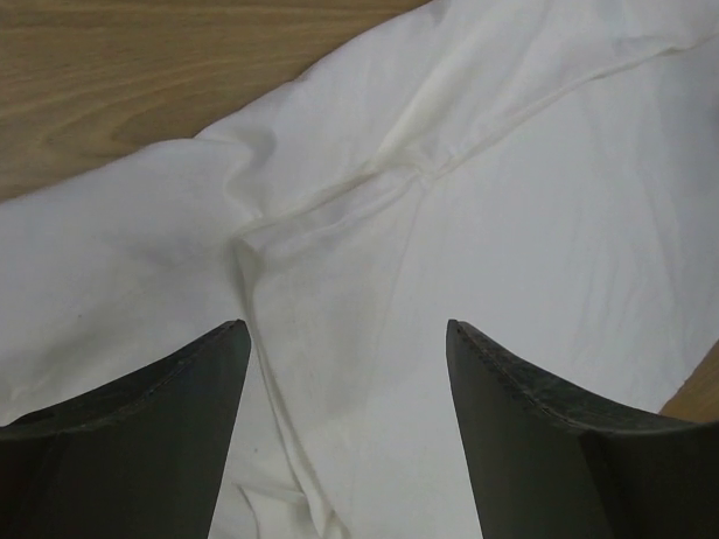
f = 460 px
<question>What's nearer the camera in this picture, the spot at x=426, y=322 or the spot at x=305, y=382?</question>
<answer>spot at x=305, y=382</answer>
<question>depth from camera for the spot at x=465, y=394
(Unit: m) Roughly is fine. Digits only.</question>
<answer>0.13</answer>
<question>The spot at x=294, y=56 is how far from the camera in m? Roughly is fine. Digits only.</question>
<answer>0.22</answer>
<question>Estimate the true distance between the spot at x=314, y=490 and the spot at x=342, y=379. (Unit: m) Roughly is fine. Digits only.</question>
<answer>0.06</answer>
<question>What depth does the camera see the spot at x=314, y=490 at in m? Roughly is fine. Digits only.</question>
<answer>0.25</answer>
